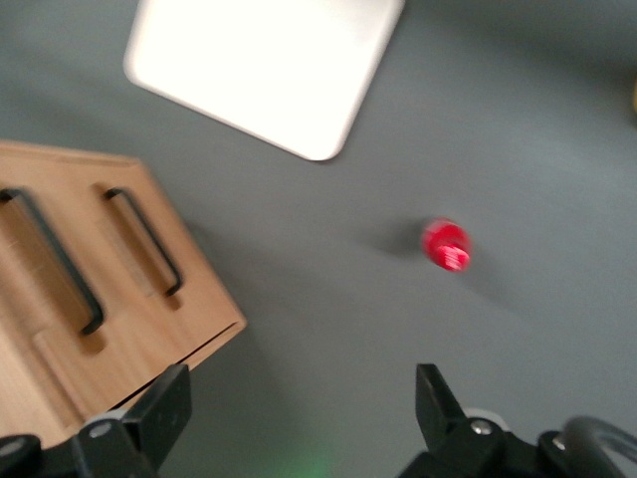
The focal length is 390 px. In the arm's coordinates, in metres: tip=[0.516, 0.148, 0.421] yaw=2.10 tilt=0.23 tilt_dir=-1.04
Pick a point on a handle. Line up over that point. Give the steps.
Handle: at (10, 193)
Going straight down, the gripper lands at: (385, 237)
Offset right in the image ≈ -0.348 m
Offset up in the image ≈ 0.075 m
Image right, in the arm's axes = (cos(yaw), sin(yaw)) = (cos(2.10), sin(2.10)) = (-0.505, 0.863)
Image up, in the arm's axes = (-sin(yaw), cos(yaw)) = (-0.863, -0.505)
Move = offset right × image right + offset up × image up = -0.348 × (-0.505, 0.863) + 0.075 × (-0.863, -0.505) = (0.111, -0.338) m
Goal = tip + move = (0.516, 0.148) + (0.111, -0.338) = (0.627, -0.190) m
Length of the move = √(0.111² + (-0.338)²) = 0.356 m
Already lined up (within 0.02 m)? 0.356 ≥ 0.02, so no
